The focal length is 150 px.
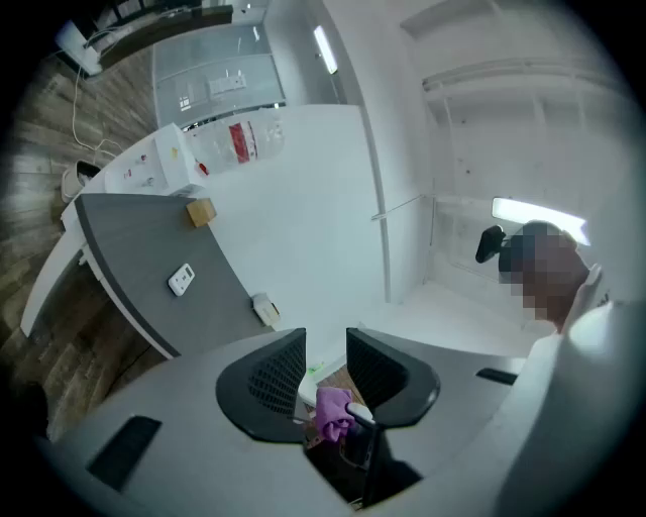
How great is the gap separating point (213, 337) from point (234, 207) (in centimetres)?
73.8

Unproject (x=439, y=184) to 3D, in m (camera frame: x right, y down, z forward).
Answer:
(1.529, -0.963, 1.635)

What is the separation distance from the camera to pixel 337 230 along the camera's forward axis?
123.3cm

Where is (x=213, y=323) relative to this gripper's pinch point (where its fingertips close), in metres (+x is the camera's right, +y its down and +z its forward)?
(-0.362, 0.161, 0.285)

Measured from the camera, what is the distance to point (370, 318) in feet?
6.234

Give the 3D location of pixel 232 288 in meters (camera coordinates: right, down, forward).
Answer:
(-0.511, 0.178, 0.756)

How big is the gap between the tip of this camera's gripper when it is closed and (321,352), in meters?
1.888

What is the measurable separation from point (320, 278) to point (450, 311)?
6.504 feet

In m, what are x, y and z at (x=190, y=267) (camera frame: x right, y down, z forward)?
(-0.448, 0.036, 0.407)

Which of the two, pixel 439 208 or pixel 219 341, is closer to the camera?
pixel 219 341

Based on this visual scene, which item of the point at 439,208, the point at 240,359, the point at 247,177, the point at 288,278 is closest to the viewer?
the point at 240,359

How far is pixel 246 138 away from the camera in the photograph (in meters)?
0.527

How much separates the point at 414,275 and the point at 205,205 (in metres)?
2.482

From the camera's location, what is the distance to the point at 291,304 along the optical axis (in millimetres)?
1233

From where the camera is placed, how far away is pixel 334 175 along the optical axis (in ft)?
3.491

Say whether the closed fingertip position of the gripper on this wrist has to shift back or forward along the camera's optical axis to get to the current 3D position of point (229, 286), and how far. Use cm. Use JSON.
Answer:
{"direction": "forward", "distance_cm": 61.2}

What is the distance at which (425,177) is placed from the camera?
5.268ft

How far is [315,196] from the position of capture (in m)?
1.049

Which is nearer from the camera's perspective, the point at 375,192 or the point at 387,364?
the point at 387,364

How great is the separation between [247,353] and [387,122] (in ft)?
5.817

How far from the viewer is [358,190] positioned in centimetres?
121.4

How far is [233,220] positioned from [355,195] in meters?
0.949

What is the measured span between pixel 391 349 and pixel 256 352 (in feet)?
0.248

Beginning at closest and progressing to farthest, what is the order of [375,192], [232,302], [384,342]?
[384,342] → [232,302] → [375,192]

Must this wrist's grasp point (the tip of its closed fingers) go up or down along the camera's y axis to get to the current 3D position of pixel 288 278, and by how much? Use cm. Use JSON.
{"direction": "down", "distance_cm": 11.7}

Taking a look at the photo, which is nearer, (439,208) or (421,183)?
(421,183)

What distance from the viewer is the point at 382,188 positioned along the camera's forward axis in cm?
129.7
